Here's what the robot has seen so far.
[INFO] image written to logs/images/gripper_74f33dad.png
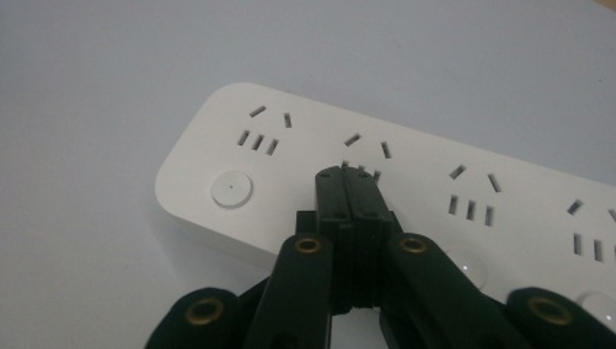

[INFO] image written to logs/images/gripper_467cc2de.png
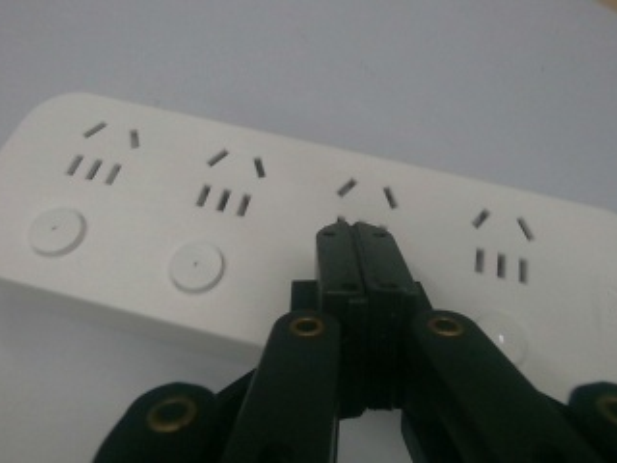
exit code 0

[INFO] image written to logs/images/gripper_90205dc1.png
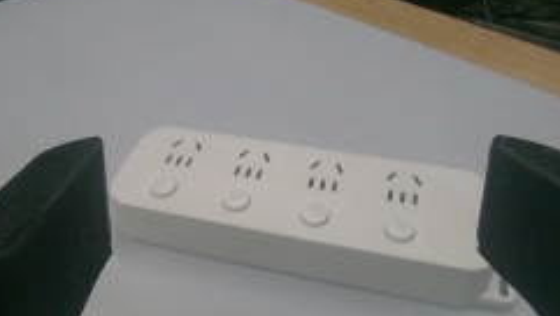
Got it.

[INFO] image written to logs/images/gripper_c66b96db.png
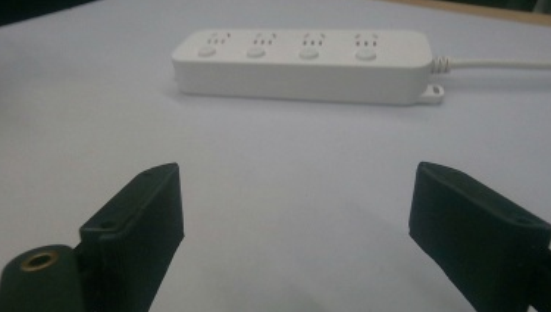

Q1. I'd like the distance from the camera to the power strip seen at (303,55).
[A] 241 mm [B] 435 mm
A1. [A] 241 mm

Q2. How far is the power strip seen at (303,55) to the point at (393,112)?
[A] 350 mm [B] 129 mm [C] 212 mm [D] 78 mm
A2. [D] 78 mm

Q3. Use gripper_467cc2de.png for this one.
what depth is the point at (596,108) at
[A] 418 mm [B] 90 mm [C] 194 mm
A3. [C] 194 mm

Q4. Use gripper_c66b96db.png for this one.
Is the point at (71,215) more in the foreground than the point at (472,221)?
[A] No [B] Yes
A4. [A] No

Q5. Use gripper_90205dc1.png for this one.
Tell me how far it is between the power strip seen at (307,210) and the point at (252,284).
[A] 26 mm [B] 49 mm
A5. [B] 49 mm

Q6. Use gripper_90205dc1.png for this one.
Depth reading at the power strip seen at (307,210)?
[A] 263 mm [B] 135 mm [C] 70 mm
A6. [A] 263 mm

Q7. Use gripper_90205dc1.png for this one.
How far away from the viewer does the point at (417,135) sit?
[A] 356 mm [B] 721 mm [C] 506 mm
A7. [A] 356 mm

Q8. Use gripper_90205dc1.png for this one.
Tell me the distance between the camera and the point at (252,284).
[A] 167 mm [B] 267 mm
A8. [B] 267 mm

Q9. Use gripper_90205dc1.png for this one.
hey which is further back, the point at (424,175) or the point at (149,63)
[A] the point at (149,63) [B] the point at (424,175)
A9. [A] the point at (149,63)

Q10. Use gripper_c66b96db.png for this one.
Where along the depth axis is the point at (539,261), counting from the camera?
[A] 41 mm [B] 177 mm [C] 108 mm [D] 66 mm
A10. [D] 66 mm

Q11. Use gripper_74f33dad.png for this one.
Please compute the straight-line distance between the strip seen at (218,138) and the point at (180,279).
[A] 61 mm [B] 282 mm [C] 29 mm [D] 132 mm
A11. [A] 61 mm

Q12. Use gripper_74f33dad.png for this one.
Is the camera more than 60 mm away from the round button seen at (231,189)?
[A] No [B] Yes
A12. [B] Yes

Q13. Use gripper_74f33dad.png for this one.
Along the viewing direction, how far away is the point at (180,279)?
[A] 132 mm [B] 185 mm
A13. [A] 132 mm

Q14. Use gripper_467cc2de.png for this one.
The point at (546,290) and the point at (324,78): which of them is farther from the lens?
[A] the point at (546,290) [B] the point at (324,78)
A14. [B] the point at (324,78)

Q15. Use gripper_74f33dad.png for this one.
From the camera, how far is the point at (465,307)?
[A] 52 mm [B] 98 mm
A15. [A] 52 mm

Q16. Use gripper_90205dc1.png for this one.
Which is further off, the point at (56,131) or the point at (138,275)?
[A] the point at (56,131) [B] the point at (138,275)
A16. [A] the point at (56,131)

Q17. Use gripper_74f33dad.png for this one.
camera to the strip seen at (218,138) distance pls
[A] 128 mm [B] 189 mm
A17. [A] 128 mm

